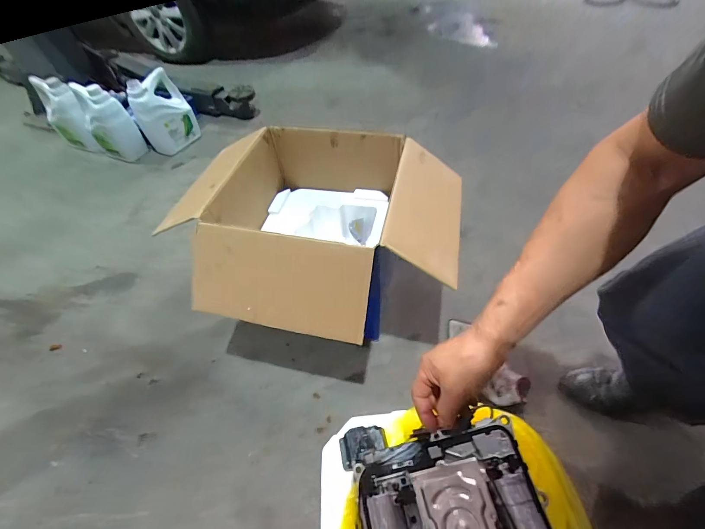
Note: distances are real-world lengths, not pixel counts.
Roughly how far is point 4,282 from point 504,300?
1.44 meters

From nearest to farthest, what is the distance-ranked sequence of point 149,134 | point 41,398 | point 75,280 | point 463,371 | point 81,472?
point 463,371, point 81,472, point 41,398, point 75,280, point 149,134

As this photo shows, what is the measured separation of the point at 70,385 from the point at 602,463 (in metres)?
1.21

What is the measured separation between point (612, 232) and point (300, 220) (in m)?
0.78

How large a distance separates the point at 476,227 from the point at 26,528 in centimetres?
127.9

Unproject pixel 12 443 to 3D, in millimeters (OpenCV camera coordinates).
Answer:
(-767, 402, 747)

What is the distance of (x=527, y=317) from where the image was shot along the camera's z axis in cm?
35.2

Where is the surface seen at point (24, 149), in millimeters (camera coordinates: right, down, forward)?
(-1535, -535, 1548)

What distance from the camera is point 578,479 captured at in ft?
2.13

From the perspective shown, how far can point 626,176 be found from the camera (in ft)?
1.03

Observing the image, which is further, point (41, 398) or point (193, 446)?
point (41, 398)

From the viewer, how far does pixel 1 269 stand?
107.4 cm

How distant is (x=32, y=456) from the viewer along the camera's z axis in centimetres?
72.7

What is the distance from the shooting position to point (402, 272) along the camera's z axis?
833 millimetres

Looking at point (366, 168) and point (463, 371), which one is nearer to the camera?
point (463, 371)

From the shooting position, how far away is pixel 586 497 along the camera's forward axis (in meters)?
0.64

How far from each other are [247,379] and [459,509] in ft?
1.84

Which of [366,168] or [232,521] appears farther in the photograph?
[366,168]

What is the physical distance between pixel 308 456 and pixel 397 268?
46.1 centimetres

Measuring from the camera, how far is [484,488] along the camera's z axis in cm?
40.7

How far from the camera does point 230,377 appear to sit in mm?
808

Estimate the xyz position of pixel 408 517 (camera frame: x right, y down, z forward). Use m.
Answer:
(0.069, 0.312, 0.408)

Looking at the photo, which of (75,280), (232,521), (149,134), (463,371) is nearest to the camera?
(463,371)
